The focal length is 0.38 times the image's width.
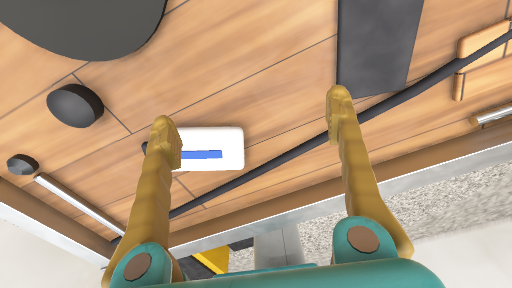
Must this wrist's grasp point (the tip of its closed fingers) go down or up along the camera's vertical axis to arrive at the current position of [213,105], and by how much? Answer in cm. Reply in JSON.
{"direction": "up", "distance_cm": 2.6}

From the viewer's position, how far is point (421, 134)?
0.295 m

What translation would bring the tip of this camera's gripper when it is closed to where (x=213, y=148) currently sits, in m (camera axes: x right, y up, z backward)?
(-0.051, -0.029, -0.100)

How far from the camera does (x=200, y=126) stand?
0.275 meters

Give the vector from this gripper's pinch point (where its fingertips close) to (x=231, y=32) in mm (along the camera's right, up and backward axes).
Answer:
(-20, 92, -37)

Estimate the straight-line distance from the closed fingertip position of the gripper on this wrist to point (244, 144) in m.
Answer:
0.122

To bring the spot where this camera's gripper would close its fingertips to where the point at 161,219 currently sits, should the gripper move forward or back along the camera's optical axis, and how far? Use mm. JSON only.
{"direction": "back", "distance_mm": 74}

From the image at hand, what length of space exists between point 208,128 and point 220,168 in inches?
2.49

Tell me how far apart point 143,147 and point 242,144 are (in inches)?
5.24

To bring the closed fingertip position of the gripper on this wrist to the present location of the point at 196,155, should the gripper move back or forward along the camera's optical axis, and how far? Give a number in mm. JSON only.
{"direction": "forward", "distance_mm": 102}

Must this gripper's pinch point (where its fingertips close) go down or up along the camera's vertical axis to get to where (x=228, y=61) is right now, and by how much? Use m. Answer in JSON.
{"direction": "up", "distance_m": 0.069}

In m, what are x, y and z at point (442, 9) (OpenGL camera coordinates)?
(0.187, 0.135, -0.207)

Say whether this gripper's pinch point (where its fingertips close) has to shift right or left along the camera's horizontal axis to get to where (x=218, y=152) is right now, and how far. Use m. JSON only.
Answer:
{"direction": "left", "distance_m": 0.045}

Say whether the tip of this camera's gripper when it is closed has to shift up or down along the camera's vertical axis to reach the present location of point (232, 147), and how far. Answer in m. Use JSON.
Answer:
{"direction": "down", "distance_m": 0.027}

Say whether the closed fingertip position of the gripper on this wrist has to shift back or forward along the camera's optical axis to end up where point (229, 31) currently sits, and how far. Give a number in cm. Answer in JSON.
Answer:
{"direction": "forward", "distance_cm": 3.7}

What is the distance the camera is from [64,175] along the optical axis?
0.317 meters

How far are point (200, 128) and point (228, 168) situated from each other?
71 millimetres

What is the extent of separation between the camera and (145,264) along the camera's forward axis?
71mm

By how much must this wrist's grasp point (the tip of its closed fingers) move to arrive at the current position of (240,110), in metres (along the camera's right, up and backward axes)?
(-0.015, 0.020, -0.089)

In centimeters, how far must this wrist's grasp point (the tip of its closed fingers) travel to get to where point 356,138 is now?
8.9
